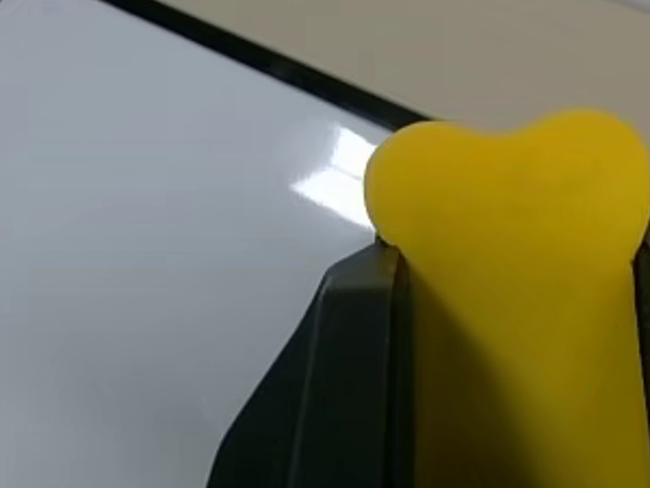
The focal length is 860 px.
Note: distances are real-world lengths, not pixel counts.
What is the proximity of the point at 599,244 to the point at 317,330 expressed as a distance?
1.32 inches

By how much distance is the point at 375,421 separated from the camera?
68 mm

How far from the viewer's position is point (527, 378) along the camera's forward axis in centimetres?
9.1

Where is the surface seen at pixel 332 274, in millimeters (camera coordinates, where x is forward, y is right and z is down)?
(91, 1, 3)

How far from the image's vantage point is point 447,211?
9.5 centimetres

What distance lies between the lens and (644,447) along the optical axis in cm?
8.8

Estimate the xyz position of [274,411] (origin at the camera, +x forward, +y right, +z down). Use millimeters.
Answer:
(73, -4, 14)

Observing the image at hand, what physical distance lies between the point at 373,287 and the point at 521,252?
0.061ft

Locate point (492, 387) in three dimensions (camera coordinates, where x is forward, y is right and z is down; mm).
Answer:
(92, 18, 15)

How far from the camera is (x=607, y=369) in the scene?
8.9cm

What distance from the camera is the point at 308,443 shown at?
67mm

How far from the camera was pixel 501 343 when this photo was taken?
9.2 cm

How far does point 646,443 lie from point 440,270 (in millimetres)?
29

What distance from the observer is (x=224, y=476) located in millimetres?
69

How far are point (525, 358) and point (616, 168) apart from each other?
0.078 feet

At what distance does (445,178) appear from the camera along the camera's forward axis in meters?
0.096
